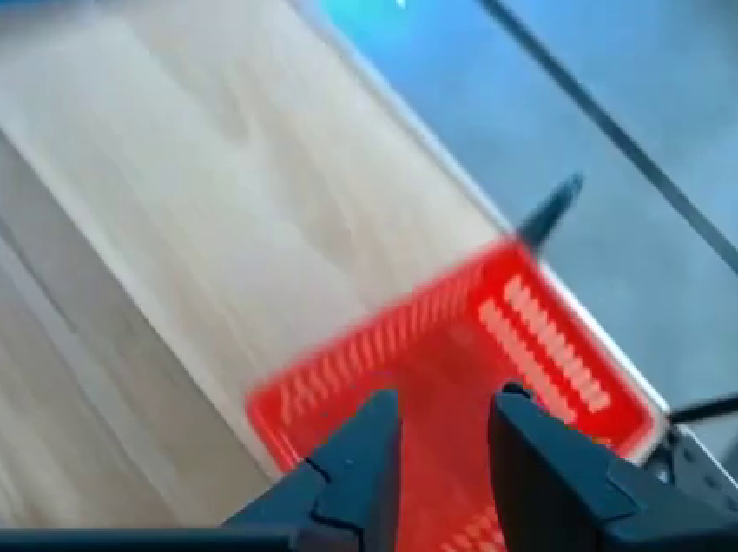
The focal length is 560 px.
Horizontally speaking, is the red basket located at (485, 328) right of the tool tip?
yes
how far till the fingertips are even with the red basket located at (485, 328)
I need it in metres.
0.205
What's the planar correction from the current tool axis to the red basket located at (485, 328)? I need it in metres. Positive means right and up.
(0.042, -0.065)
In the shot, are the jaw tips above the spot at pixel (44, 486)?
yes
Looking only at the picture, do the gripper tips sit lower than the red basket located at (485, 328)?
yes
